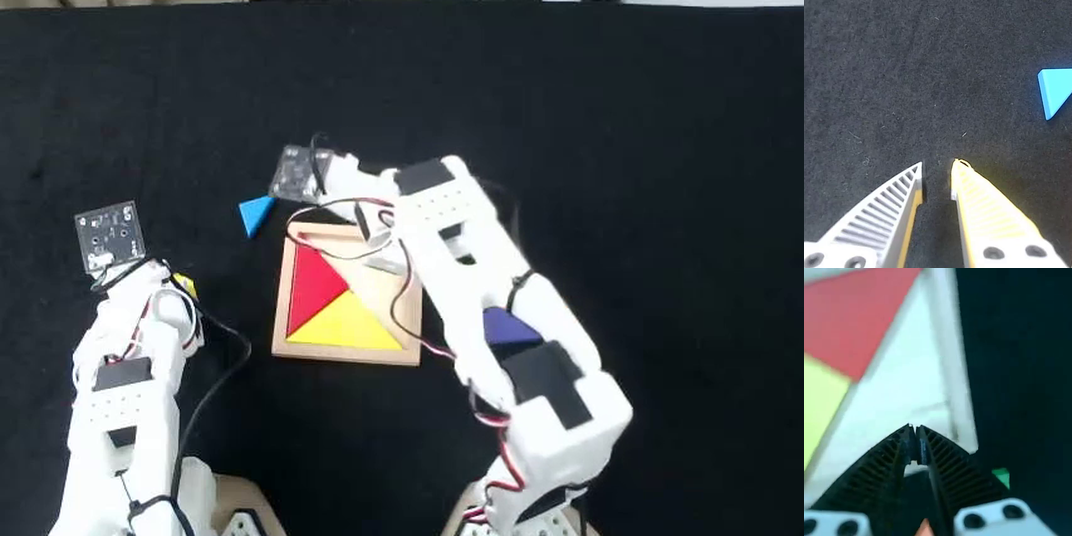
**How distant is the blue triangle near 1059,90 from pixel 892,238? (in cm)**
The distance is about 13.7 cm.

**Where along the depth axis is pixel 976,171, counting from the camera? (in cm)**
Roughly 15.6 cm.

**Please determine how far apart pixel 820,59 and pixel 976,171 are. (in cm)**
That's roughly 13.0 cm.

**Is pixel 1045,24 nearer to the camera than the blue triangle near 1059,90, or the other way round?**
The blue triangle near 1059,90 is closest.

**Let me know the depth of pixel 1053,152. (in cm)**
Roughly 16.1 cm from the viewpoint.

**Determine the distance from pixel 1045,24 to pixel 979,138. (in cm)**
Roughly 10.3 cm.

**So how far away from us is pixel 979,138 in this picture? (in cm)**
Its depth is about 16.2 cm.

